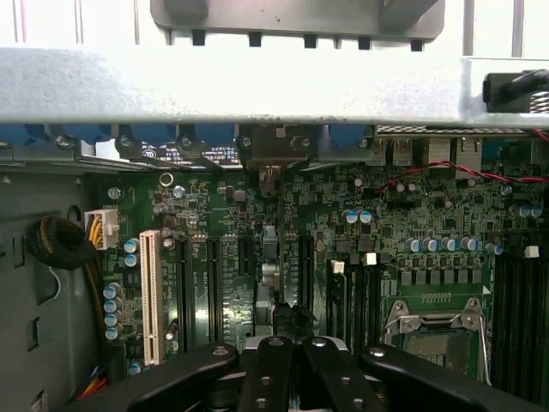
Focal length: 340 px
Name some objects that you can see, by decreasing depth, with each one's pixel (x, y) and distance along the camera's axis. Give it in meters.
1. gray plastic part: [423, 20]; 0.241 m
2. gray plastic part: [477, 274]; 0.240 m
3. gray plastic part: [462, 274]; 0.238 m
4. green motherboard: [416, 265]; 0.237 m
5. gray plastic part: [449, 275]; 0.237 m
6. gray plastic part: [406, 275]; 0.236 m
7. gray plastic part: [420, 279]; 0.235 m
8. gray plastic part: [435, 278]; 0.235 m
9. gray plastic part: [48, 346]; 0.176 m
10. black cable bundle: [57, 242]; 0.162 m

